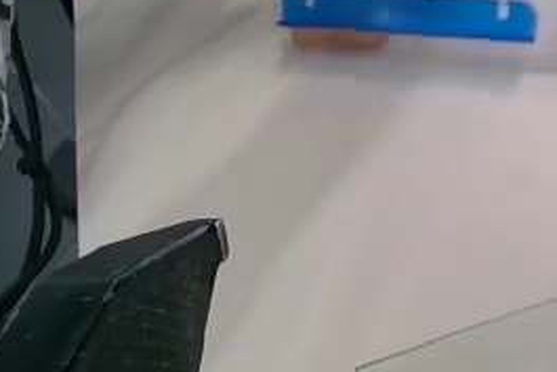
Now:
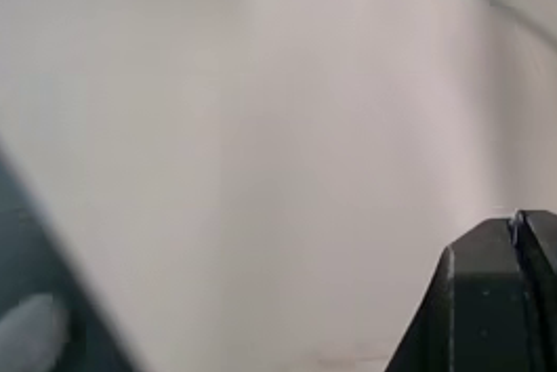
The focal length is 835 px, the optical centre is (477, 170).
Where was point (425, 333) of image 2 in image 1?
on the gripper
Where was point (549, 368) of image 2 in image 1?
on the gripper
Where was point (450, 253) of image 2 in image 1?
on the gripper
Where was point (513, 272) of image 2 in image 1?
on the gripper
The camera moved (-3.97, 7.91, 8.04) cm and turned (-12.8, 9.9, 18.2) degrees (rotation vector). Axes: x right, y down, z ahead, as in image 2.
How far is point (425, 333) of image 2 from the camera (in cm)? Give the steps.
Same point in image 1: it moves with the camera, so can't triangulate
Depth by eye ≈ 7.3 cm
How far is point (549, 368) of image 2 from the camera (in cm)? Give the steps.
Same point in image 1: it moves with the camera, so can't triangulate
Depth by eye ≈ 6.7 cm
